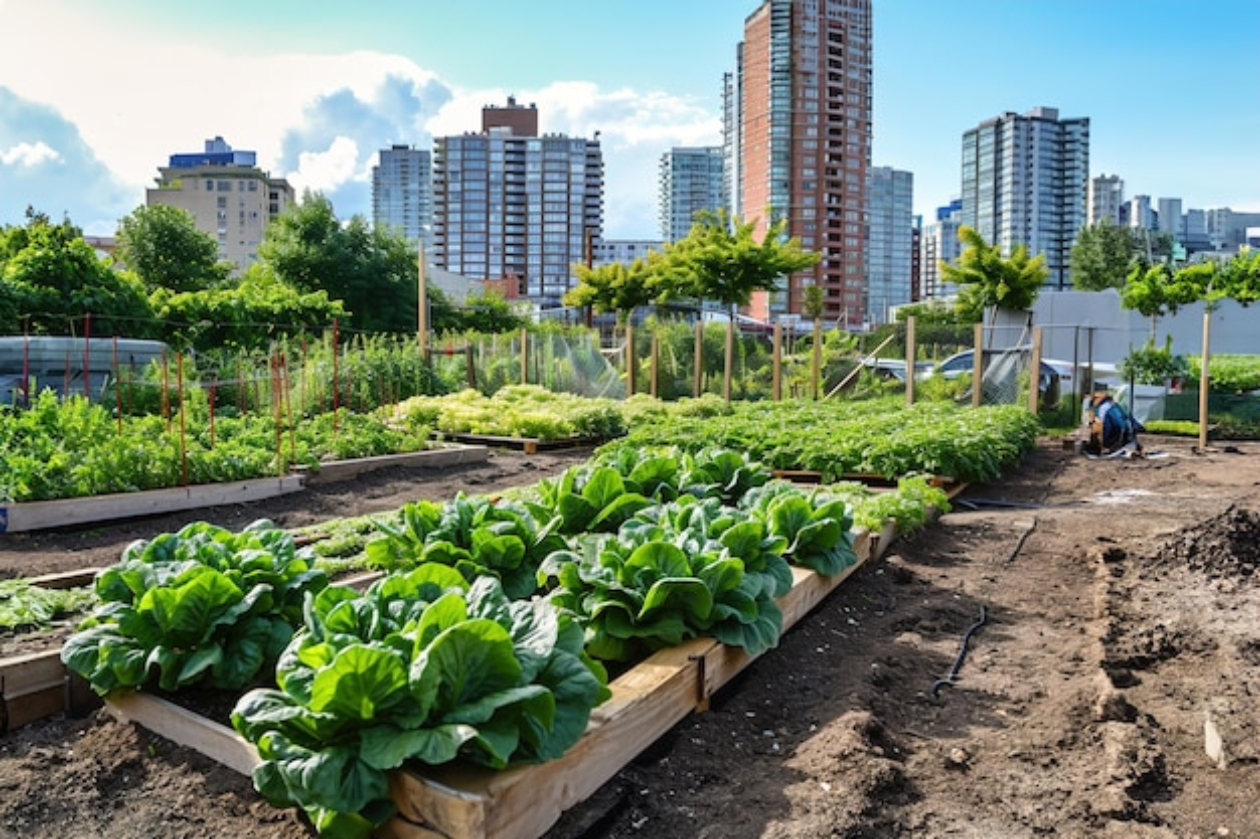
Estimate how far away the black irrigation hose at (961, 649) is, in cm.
423.0
